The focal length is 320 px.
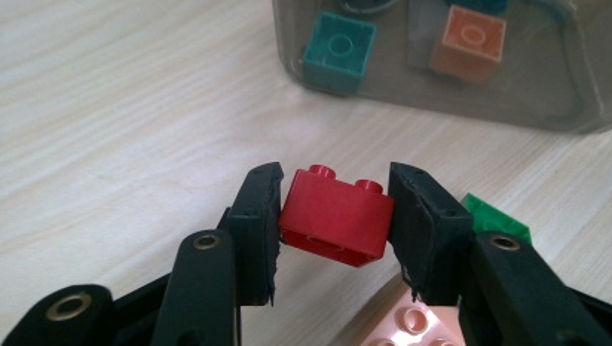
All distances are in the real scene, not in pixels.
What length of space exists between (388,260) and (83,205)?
0.478ft

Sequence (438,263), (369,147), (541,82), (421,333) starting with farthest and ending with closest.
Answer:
(541,82)
(369,147)
(421,333)
(438,263)

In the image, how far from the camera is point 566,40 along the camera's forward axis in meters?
0.217

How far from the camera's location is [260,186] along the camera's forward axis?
91mm

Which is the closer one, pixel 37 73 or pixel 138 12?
pixel 37 73

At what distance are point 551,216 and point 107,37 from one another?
26.9cm

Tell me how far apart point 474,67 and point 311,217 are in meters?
0.146

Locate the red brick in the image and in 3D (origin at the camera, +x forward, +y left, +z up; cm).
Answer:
[334,219], at (9.5, -0.9, -1.4)

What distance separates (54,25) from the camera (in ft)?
0.636

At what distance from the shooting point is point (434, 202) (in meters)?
0.079

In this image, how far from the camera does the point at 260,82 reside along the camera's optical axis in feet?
0.612

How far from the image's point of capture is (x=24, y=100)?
0.563 feet

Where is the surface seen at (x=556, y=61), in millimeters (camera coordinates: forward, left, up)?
(208, -163, 73)

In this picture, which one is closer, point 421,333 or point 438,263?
point 438,263

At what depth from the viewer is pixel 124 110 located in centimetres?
17.3

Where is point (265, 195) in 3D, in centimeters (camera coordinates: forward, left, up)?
(8.6, 1.1, -0.6)

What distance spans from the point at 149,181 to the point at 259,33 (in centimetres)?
11.3

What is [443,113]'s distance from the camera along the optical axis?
0.186 m
